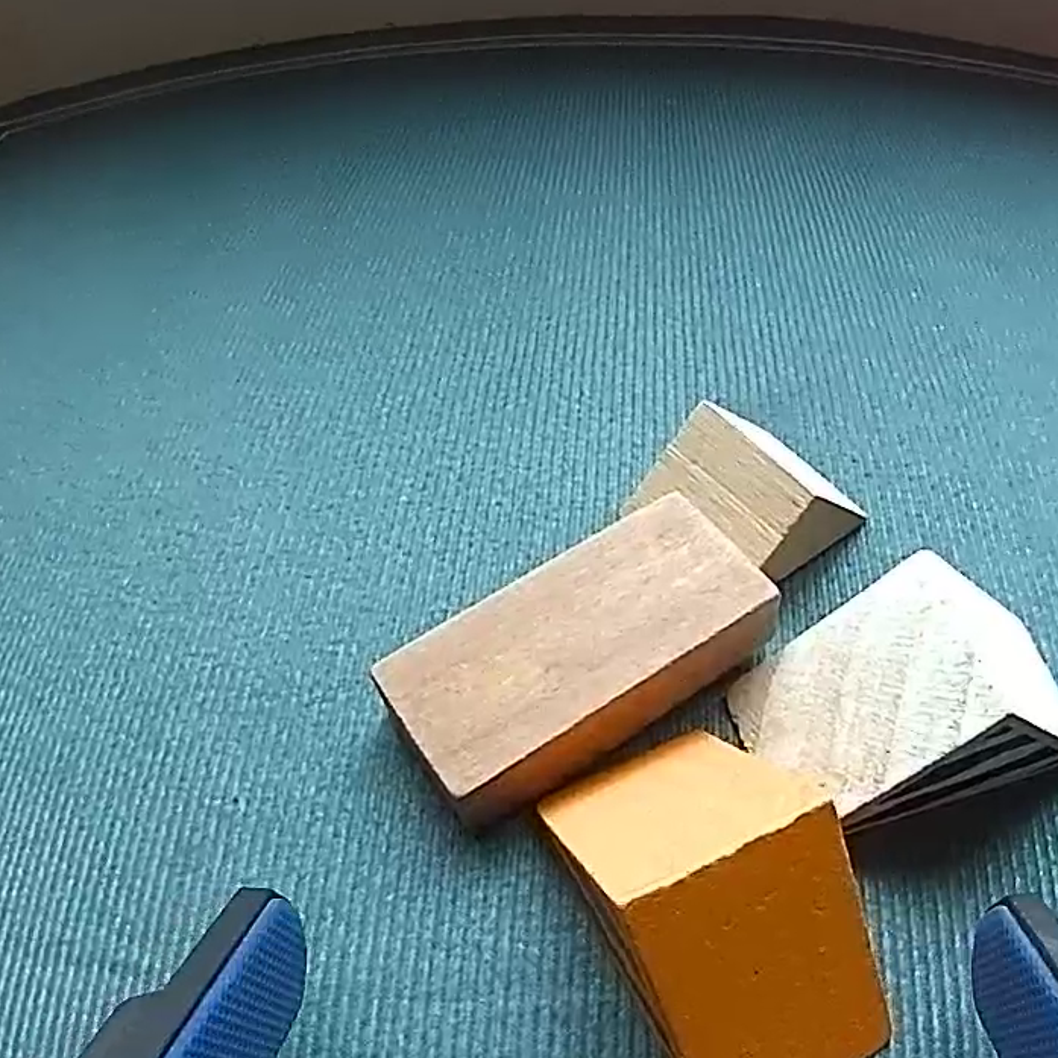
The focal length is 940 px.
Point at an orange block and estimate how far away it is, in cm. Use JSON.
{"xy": [711, 862], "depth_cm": 10.6}
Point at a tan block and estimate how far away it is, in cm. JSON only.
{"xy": [509, 699], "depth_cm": 13.6}
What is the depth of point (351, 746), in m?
0.147
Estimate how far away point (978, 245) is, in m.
0.239
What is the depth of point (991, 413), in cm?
19.6
